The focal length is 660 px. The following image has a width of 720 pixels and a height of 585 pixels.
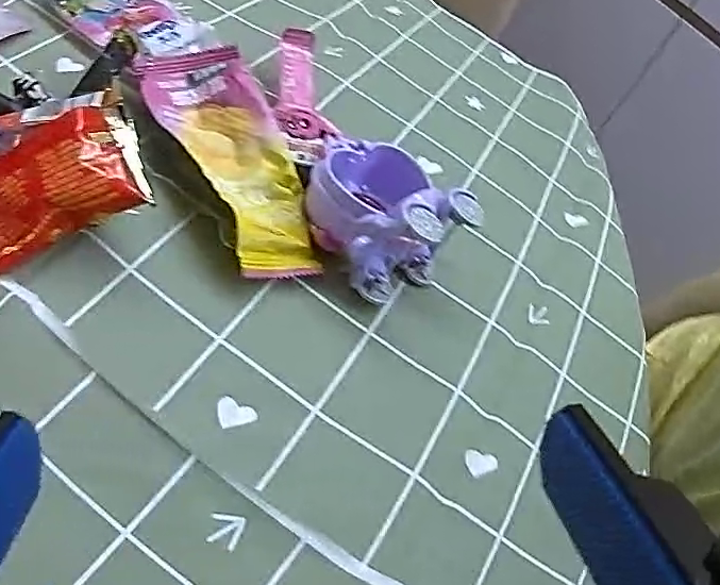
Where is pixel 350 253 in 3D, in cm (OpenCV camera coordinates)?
(-0.4, -1.7, 28.5)

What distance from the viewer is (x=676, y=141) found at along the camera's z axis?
3.616 ft

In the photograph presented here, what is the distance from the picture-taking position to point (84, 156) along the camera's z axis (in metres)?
0.235

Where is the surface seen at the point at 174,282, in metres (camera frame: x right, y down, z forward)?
(-0.078, -0.004, 0.270)

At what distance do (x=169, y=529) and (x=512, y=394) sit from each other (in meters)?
0.173

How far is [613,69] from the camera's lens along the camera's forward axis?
3.560 ft

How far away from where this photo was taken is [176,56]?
12.66 inches

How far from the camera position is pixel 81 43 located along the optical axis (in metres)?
0.332

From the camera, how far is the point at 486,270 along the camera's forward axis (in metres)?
0.350

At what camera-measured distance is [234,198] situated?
281 mm

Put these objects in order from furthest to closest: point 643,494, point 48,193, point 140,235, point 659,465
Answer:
point 659,465
point 140,235
point 48,193
point 643,494

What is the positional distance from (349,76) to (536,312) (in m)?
0.191

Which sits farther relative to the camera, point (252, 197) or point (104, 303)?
point (252, 197)

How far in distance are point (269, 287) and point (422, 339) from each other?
0.076 metres

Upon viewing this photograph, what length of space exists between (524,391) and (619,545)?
231 mm

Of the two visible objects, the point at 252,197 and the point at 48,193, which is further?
the point at 252,197

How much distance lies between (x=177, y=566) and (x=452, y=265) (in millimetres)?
207

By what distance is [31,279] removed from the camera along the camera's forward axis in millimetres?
241

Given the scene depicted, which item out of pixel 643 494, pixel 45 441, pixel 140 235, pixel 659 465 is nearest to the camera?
pixel 643 494

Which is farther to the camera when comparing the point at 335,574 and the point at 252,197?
the point at 252,197

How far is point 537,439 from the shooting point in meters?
0.300

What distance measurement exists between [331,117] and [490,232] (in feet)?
0.376

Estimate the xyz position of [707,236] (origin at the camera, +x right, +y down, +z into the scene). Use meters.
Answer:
(0.701, -0.099, 1.176)
